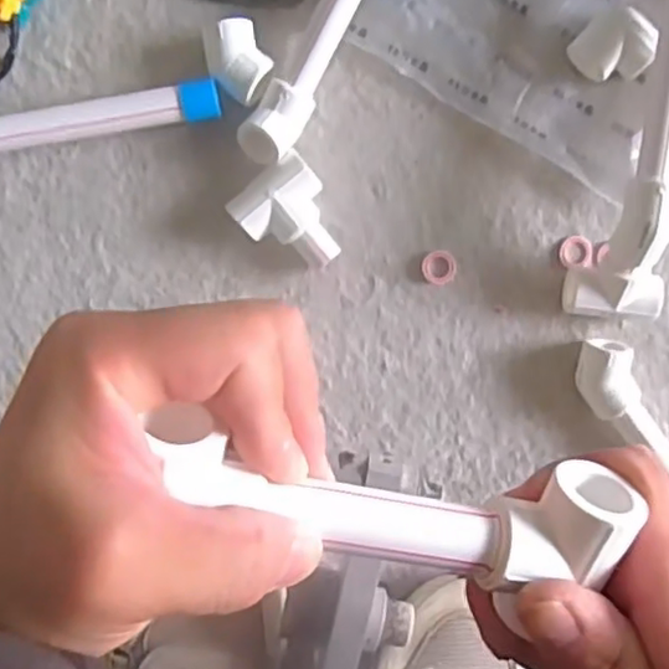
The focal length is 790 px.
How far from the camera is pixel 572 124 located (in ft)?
1.587

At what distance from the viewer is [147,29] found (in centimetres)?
48.0

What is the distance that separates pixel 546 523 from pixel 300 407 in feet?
0.268

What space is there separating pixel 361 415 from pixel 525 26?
10.23 inches

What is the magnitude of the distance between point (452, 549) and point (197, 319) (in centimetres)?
10.2

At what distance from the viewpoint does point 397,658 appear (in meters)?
0.484

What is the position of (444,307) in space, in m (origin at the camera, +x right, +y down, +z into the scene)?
(0.070, -0.017, 0.499)

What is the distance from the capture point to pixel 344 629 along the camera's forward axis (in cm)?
41.7

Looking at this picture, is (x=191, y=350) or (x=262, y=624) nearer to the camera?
(x=191, y=350)

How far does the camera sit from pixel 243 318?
0.204 m

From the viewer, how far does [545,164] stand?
484mm

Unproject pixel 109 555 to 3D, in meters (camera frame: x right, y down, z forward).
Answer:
(-0.050, 0.049, 0.177)

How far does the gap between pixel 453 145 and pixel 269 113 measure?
0.116 meters

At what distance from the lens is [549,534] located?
234mm

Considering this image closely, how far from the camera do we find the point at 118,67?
19.07 inches

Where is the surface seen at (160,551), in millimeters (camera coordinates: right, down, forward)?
(-40, 50, 182)

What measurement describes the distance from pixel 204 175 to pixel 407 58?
142 millimetres

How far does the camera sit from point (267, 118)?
453 mm

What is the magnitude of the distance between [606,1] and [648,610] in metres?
0.382

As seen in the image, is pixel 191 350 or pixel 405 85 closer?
pixel 191 350

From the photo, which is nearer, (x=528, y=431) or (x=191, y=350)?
(x=191, y=350)
